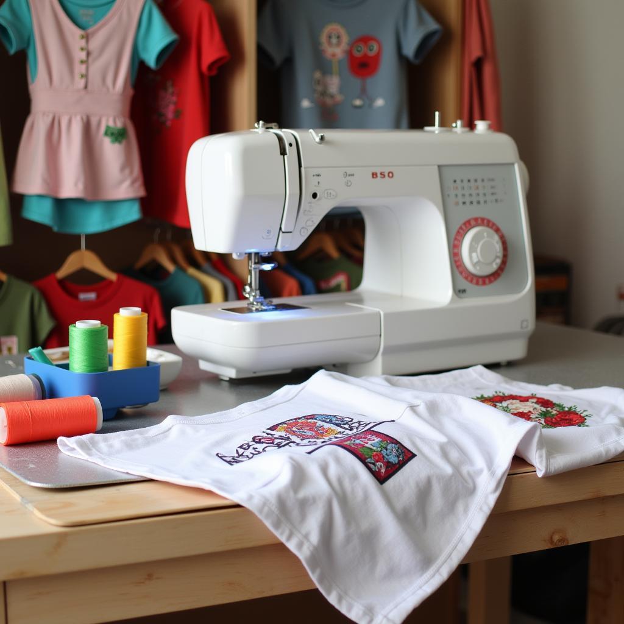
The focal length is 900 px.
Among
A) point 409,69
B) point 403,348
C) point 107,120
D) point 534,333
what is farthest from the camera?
point 409,69

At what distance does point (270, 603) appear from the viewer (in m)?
1.97

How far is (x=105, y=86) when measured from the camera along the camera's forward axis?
2.48m

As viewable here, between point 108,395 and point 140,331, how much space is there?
0.37ft

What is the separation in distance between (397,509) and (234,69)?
75.0 inches

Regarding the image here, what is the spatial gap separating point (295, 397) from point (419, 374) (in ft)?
1.43

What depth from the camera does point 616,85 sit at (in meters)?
3.01

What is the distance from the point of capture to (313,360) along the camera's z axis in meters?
1.53

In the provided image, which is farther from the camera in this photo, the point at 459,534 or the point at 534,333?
the point at 534,333

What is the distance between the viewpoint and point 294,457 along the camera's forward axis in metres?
1.00

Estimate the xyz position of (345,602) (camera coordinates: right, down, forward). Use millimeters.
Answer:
(35, 300, 924)

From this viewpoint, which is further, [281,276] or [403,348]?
[281,276]

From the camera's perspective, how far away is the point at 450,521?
1.02 m

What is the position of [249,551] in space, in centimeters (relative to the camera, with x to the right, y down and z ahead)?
(-7, 26, 96)

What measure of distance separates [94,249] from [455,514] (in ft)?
6.78

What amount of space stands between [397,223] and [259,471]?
853mm

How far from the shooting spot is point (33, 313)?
8.02 feet

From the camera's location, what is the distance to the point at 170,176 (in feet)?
8.79

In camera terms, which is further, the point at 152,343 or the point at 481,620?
the point at 152,343

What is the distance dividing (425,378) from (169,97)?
153 centimetres

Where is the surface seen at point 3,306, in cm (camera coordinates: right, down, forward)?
(-83, -2, 241)

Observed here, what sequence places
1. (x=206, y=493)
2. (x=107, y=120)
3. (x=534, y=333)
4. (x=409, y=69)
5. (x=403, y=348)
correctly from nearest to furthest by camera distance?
(x=206, y=493), (x=403, y=348), (x=534, y=333), (x=107, y=120), (x=409, y=69)

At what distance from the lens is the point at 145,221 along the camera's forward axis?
9.51 ft
